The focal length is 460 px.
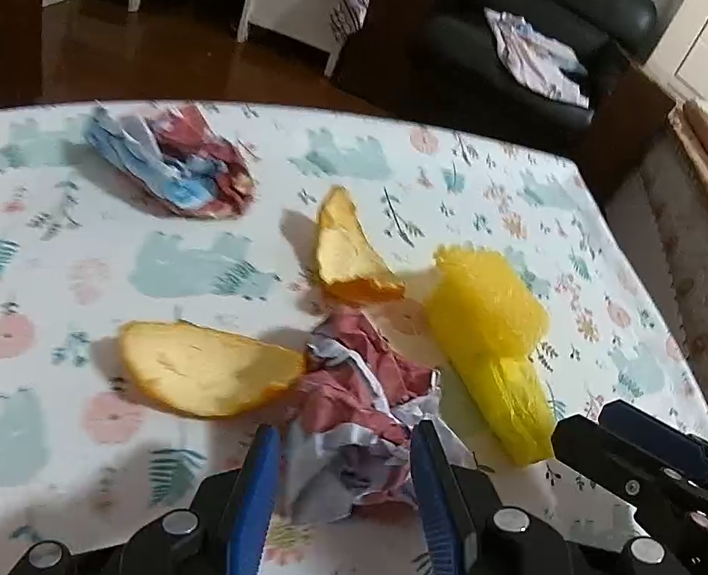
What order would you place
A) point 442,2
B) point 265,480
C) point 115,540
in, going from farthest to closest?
point 442,2 → point 115,540 → point 265,480

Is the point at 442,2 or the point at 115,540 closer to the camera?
the point at 115,540

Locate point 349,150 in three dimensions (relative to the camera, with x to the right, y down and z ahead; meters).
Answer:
(-0.003, -0.087, 0.283)

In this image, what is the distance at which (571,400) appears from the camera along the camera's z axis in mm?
224

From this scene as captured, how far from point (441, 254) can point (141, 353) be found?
0.425ft

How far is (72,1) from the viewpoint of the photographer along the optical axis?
4.619 ft

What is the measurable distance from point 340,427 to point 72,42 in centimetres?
167.9

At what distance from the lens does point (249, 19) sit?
4.573 feet

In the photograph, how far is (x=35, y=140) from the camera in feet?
0.661

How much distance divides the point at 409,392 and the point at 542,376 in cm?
10.4

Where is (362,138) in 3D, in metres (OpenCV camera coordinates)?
(0.006, -0.097, 0.292)

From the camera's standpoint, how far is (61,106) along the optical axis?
21.6cm

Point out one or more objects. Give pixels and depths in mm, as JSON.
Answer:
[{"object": "crumpled red-and-white wrapper", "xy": [359, 419], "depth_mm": 136}, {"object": "patterned tablecloth", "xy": [15, 449], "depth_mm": 123}]

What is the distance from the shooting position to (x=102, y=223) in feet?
0.635

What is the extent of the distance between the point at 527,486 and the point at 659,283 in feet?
2.905

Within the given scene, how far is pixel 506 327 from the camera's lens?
0.189m

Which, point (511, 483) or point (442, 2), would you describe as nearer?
point (511, 483)

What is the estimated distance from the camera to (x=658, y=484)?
0.365 ft
